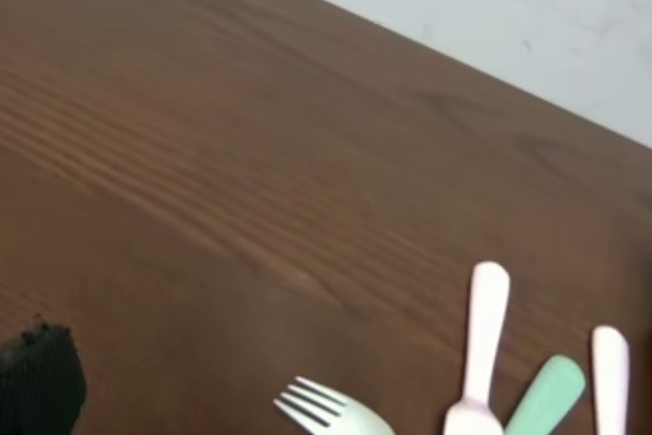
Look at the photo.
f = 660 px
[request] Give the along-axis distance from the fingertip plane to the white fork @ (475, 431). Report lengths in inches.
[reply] About 5.4 in along the axis.
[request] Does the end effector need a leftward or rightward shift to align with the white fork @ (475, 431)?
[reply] It's right for the white fork @ (475, 431).
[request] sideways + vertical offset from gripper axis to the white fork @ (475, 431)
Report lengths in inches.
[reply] You'd move 1.8 in to the right and 7.3 in down.
